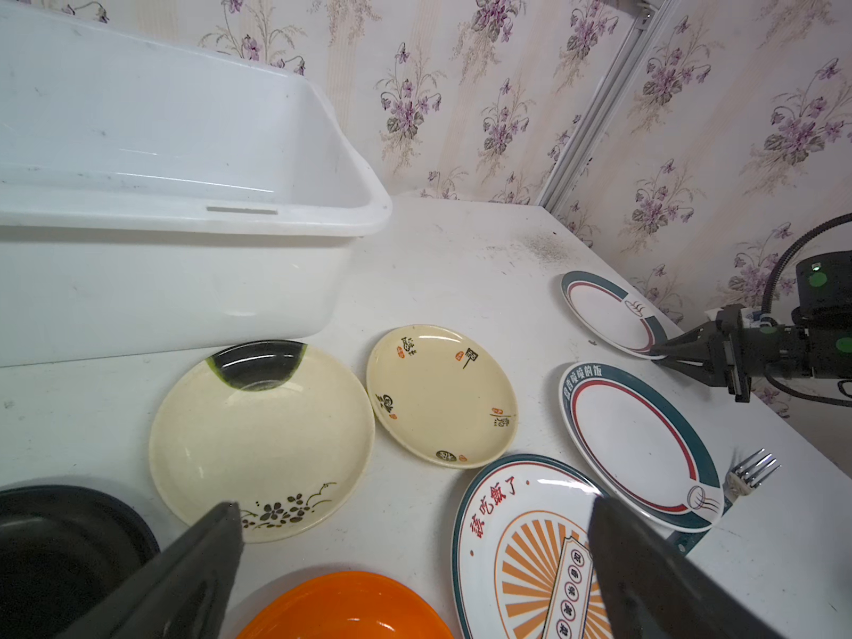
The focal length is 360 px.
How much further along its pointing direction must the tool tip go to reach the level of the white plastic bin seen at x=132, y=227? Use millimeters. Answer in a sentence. Projected onto the approach axis, the distance from the fingertips to the white plastic bin seen at x=132, y=227 comes to 127 mm.
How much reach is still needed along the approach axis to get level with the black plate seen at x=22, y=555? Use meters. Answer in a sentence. Along the gripper's pointing direction, the black plate seen at x=22, y=555 lies ahead of the fingertips by 0.054 m.
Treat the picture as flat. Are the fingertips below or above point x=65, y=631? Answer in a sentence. The fingertips appear above point x=65, y=631 in the picture.
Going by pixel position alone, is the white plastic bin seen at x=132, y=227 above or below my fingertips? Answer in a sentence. The white plastic bin seen at x=132, y=227 appears above the fingertips in the picture.
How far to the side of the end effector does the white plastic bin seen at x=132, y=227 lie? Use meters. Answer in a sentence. Centering the tool tip on the white plastic bin seen at x=132, y=227 calls for a sideways translation of 0.147 m to the left.
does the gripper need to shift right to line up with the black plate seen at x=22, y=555 No
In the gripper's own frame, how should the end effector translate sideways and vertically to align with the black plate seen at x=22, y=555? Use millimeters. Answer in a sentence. The alignment correction needed for the black plate seen at x=22, y=555 in the end effector's frame is 203 mm to the left and 99 mm down.
